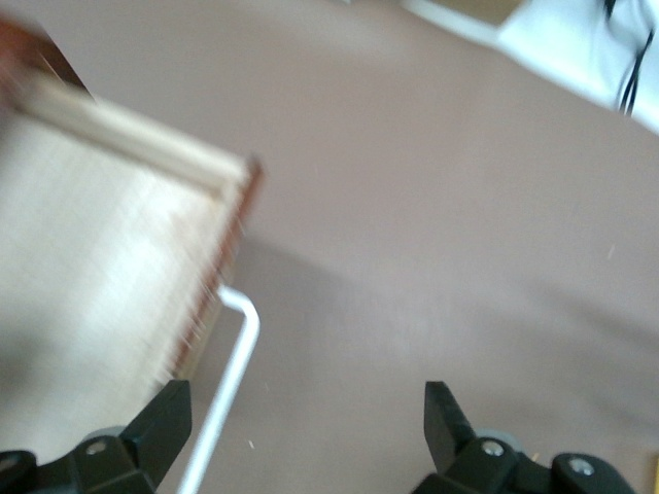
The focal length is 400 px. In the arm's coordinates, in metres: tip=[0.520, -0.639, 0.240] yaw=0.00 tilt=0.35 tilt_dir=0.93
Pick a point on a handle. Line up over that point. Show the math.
Handle: at (230, 385)
Going straight down, the gripper lands at: (271, 360)
Error right in the image ~ -0.041 m
Error up in the image ~ -0.023 m
Image right, in the arm's axes = (cos(yaw), sin(yaw)) = (cos(0.00), sin(0.00)) = (1.000, 0.000)
Image up, in the arm's axes = (-sin(yaw), cos(yaw)) = (0.000, 1.000)
Move = error right * image right + error up * image up = -0.041 * (1.000, 0.000) + (-0.023) * (0.000, 1.000) = (-0.041, -0.023) m
Target = tip + move = (0.520, -0.639) + (-0.041, -0.023) = (0.479, -0.662) m
Distance to move = sqrt((-0.041)**2 + (-0.023)**2) = 0.047 m
Lined up already (within 0.02 m)? 0.047 >= 0.02, so no
